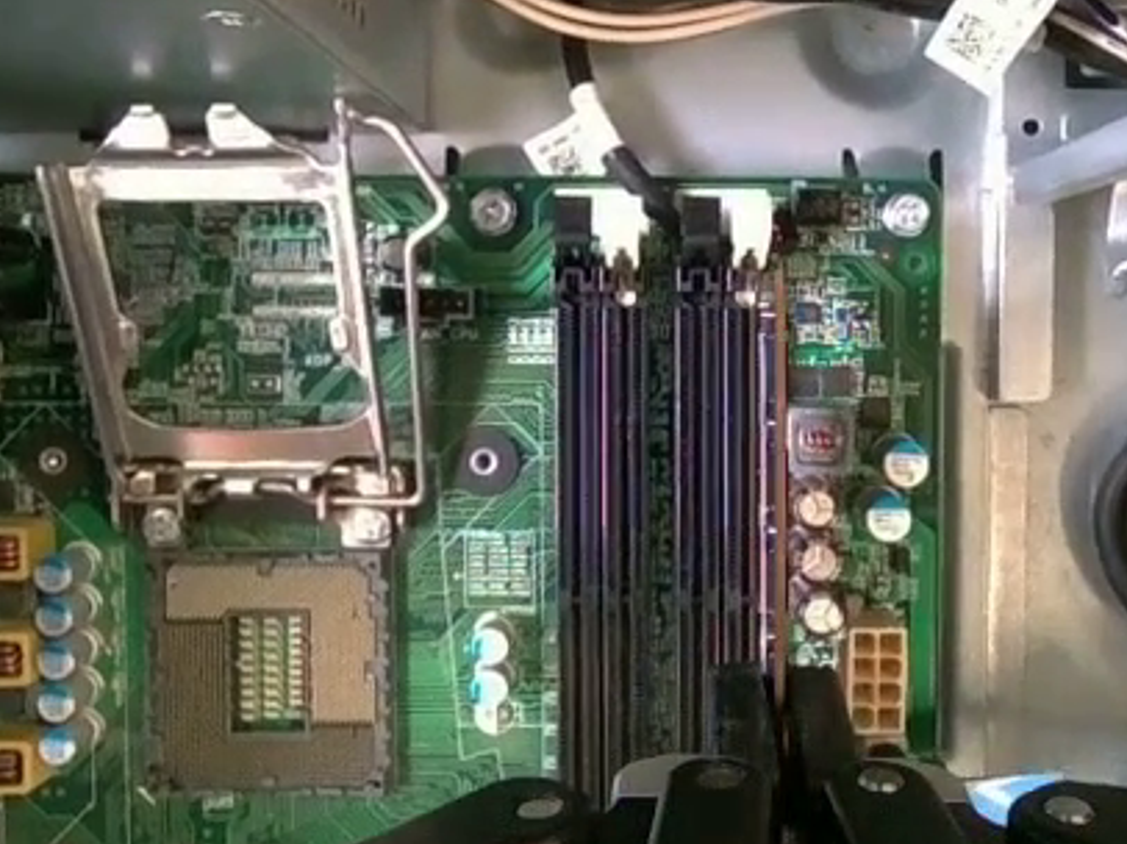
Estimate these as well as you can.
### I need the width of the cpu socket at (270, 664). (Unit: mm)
41 millimetres.

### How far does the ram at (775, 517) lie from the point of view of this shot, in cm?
18.5 centimetres.

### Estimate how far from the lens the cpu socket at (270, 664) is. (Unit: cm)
19.0 centimetres.

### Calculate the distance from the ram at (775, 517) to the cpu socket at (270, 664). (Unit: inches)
3.6 inches.

